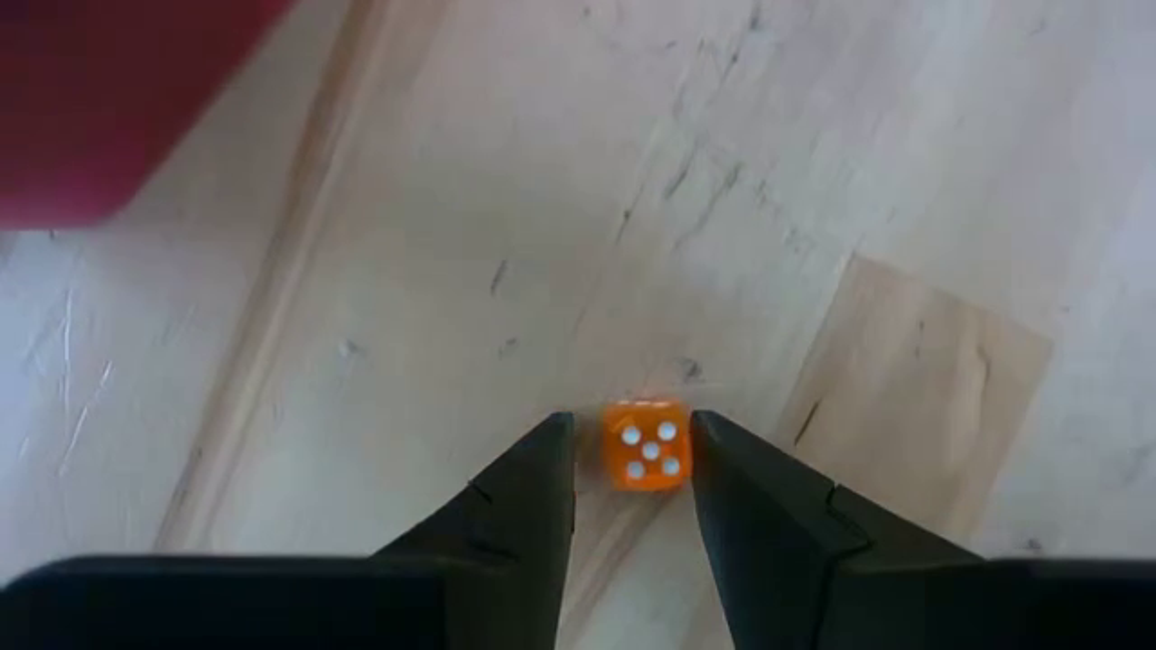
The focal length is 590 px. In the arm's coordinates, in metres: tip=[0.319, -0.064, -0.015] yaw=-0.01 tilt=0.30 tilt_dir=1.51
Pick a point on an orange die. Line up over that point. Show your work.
Orange die: at (643, 425)
Where the gripper would land: (636, 432)
Offset right in the picture: about 0.001 m
Offset up in the picture: about 0.003 m
Picture right, in the arm's axes = (cos(yaw), sin(yaw)) = (cos(-0.01), sin(-0.01)) = (1.000, -0.010)
Picture up, in the arm's axes = (-sin(yaw), cos(yaw)) = (0.010, 1.000)
Move = offset right * picture right + offset up * picture up = 0.001 * (1.000, -0.010) + 0.003 * (0.010, 1.000) = (0.001, 0.003) m
New position = tip + move = (0.319, -0.064) + (0.001, 0.003) = (0.320, -0.061) m
Distance to move = sqrt(0.001^2 + 0.003^2) = 0.003 m
Lined up to begin with (within 0.02 m)? 0.003 < 0.02, so yes
